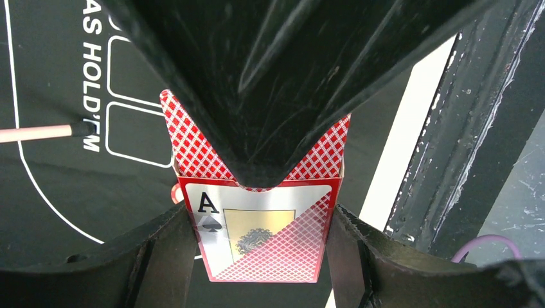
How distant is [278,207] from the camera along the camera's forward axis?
4.56 inches

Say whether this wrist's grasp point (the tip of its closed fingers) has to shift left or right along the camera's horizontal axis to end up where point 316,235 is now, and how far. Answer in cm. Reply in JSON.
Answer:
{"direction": "right", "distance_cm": 2.7}

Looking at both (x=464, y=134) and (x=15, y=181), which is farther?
(x=15, y=181)

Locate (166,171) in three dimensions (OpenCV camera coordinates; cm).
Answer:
(-14.8, 2.0, 36.7)

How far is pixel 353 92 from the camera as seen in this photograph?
0.189 feet

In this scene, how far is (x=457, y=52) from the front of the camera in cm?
29.2

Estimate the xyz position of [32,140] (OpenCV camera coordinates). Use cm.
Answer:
(-33.4, -2.1, 37.3)

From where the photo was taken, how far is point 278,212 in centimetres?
11.7

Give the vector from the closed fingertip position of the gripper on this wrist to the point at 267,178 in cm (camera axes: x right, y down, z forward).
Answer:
(0.5, -1.8, -7.2)

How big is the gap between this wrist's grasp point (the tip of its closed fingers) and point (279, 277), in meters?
0.046

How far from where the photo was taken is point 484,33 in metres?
0.283

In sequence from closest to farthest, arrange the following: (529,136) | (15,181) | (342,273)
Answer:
(342,273), (529,136), (15,181)

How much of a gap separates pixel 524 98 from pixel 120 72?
46.0 cm

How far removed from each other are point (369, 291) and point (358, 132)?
0.893ft

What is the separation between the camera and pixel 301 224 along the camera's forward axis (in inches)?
4.89

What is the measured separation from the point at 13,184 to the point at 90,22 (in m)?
0.271

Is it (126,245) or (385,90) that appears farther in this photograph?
(385,90)

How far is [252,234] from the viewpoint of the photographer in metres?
0.128

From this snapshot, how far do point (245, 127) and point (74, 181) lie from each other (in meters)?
0.430

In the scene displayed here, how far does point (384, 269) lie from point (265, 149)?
4.1 cm

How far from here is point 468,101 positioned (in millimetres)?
303

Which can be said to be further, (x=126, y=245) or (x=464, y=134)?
(x=464, y=134)

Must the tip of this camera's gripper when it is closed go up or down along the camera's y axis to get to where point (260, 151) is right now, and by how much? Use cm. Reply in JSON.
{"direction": "up", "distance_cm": 2.6}

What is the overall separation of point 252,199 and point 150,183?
0.310 meters

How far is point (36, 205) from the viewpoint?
0.405 meters

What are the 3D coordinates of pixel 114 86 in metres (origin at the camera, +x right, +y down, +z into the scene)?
(-0.202, -0.087, 0.339)

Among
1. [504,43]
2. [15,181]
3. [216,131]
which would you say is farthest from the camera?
[15,181]
